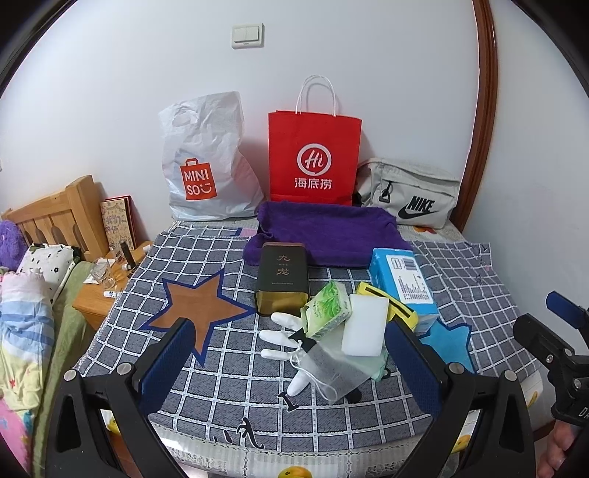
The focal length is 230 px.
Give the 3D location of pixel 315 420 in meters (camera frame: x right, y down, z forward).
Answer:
(0.031, 0.205, 0.226)

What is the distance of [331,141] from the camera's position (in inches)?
19.57

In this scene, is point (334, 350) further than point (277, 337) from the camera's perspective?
No

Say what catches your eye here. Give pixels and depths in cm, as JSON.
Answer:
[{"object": "white sponge", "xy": [364, 325], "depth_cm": 26.7}, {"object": "purple towel", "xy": [324, 231], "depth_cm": 54.6}, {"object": "blue tissue pack", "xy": [403, 281], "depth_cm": 34.6}, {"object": "green tissue pack", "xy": [327, 309], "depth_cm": 28.1}, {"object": "dark tin", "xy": [283, 277], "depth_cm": 33.9}, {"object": "checked cloth", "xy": [206, 257], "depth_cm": 46.1}]

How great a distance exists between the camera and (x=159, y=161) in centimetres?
62.0

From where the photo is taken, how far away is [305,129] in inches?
18.97

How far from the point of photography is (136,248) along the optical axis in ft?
2.473

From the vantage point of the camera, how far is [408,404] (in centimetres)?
23.3

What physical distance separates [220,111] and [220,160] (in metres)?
0.111

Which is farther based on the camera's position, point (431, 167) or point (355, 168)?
point (431, 167)

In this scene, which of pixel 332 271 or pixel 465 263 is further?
pixel 465 263

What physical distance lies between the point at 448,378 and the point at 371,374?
0.242 metres

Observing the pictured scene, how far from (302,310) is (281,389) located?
12.0cm

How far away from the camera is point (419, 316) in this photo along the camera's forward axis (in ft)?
0.979

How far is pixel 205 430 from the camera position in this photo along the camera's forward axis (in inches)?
7.77

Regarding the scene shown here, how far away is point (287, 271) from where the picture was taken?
1.144ft

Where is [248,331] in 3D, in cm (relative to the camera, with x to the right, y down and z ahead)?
(-6.5, 11.7, 33.2)

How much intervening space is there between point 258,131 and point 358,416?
27.35 inches
